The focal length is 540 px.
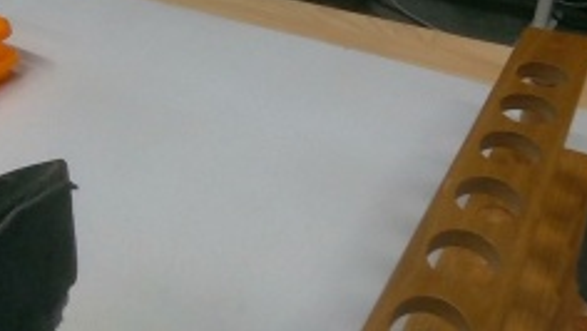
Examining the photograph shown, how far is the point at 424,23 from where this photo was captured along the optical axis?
1762mm

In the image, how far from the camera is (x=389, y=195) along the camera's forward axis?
31.6 centimetres

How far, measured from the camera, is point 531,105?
0.24 meters

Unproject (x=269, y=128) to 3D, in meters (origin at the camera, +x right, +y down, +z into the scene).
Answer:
(-0.017, -0.026, 0.371)

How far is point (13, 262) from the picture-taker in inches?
2.73

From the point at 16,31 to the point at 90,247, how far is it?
31.1 centimetres

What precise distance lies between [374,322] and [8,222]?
0.11 metres

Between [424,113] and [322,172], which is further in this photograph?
[424,113]

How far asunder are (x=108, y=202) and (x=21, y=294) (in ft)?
0.86

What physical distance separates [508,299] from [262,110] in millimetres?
252

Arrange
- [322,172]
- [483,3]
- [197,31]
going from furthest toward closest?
[483,3], [197,31], [322,172]

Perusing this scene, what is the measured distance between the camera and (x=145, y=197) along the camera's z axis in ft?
1.06

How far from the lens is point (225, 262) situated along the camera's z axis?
28.5cm

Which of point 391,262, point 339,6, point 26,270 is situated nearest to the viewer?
point 26,270

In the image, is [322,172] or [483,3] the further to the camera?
[483,3]

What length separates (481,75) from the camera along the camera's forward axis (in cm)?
44.0

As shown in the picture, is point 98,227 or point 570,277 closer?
point 570,277

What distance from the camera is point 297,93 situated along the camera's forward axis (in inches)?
15.74

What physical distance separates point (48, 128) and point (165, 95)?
0.09 metres

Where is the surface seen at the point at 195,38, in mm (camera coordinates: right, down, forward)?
(-87, -112, 472)

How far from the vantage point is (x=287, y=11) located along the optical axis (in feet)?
1.80

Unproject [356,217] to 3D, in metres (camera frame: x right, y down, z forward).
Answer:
(0.035, 0.029, 0.304)

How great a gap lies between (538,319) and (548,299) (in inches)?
0.50
